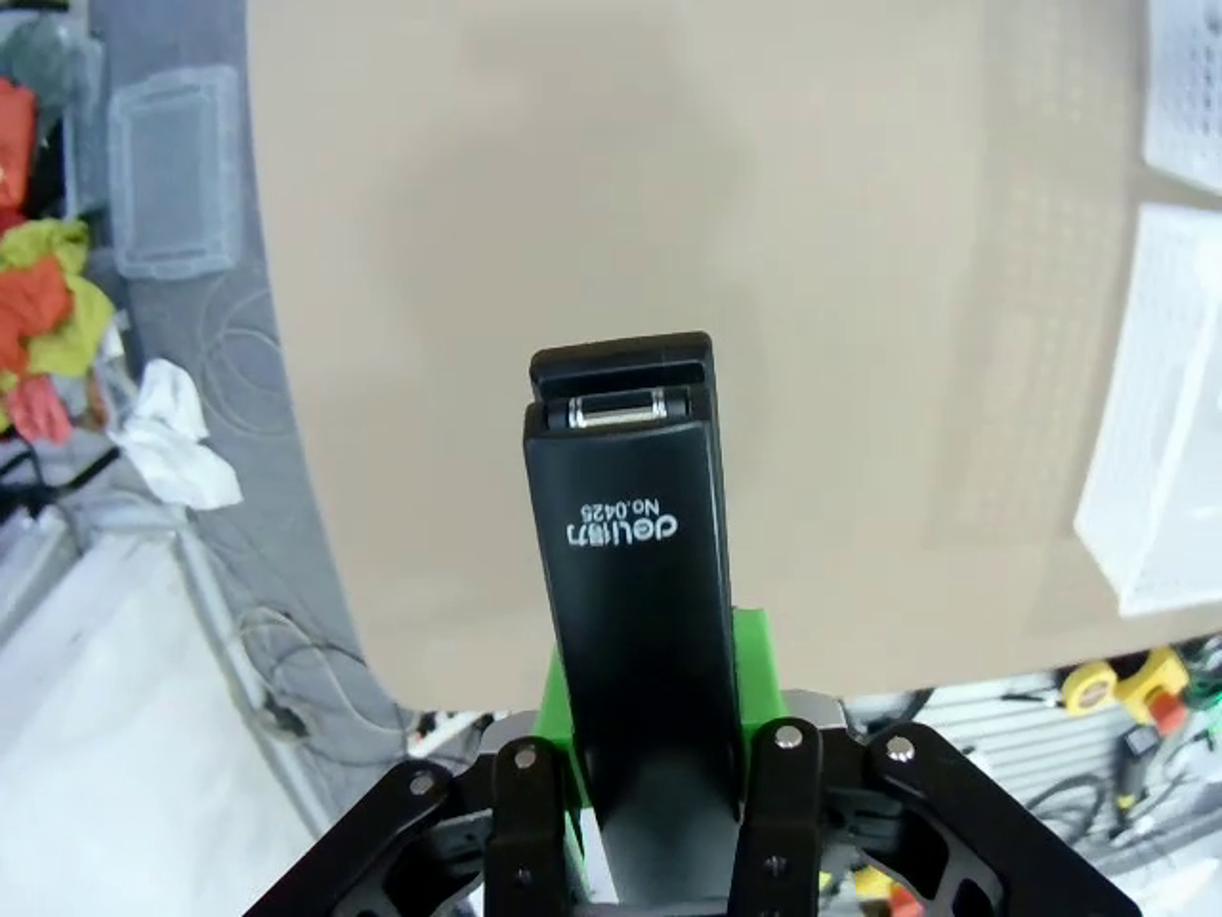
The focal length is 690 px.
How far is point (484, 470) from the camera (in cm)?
33.2
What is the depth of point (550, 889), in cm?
7.7
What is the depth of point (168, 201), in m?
1.085
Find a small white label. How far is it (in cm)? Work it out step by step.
Pixel: (621, 524)
Opposite edges: (568, 529), (674, 517)
Span in the image = sqrt((674 - 568)^2 + (529 - 517)^2) = 107 px
Physical span ≈ 1.6 cm
Distance = focal length * physical span / span in the image = 690 * 1.6 / 107 = 10.3 cm
